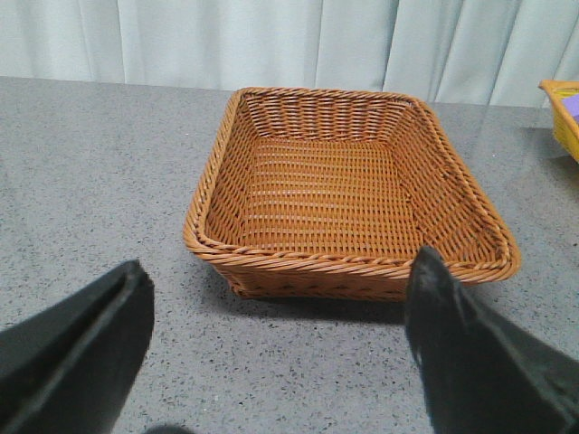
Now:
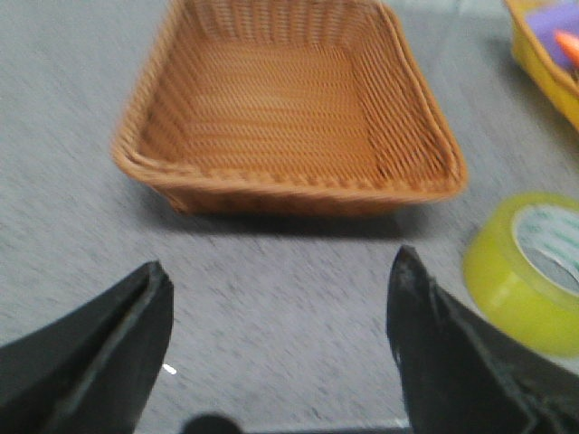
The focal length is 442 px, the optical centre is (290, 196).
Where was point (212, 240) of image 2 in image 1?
[273, 324]
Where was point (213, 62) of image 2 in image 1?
[266, 158]
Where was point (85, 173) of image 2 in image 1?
[154, 260]
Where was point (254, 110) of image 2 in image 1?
[306, 200]
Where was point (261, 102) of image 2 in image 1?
[311, 192]
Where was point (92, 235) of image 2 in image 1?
[161, 318]
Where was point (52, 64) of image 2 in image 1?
[125, 164]
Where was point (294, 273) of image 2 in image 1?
[354, 358]
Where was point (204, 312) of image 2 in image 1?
[268, 397]
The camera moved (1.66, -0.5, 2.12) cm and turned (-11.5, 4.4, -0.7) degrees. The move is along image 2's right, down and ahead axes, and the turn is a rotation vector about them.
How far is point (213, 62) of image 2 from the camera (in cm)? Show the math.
Same point in image 1: (266, 158)
Lens distortion: small
With the camera's turn undone = (266, 158) rotated by (11.5, -4.4, 0.7) degrees = (231, 65)
Disparity in x = 231 − 213 = 18 px
Pixels from centre = 231 − 290 = -59 px
Depth = (focal length × move right − pixels from centre × move ahead) / disparity = (442 × 1.66 − (-59) × 2.12) / 18 = (733.72 − (-125.08)) / 18 = 858.8 / 18 = 47.7 cm
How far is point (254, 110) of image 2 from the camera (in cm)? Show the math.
Same point in image 1: (306, 200)
Lens distortion: small
With the camera's turn undone = (306, 200) rotated by (11.5, -4.4, 0.7) degrees = (272, 110)
Disparity in x = 272 − 254 = 18 px
Pixels from centre = 272 − 290 = -18 px
Depth = (focal length × move right − pixels from centre × move ahead) / disparity = (442 × 1.66 − (-18) × 2.12) / 18 = (733.72 − (-38.16)) / 18 = 771.88 / 18 = 42.9 cm
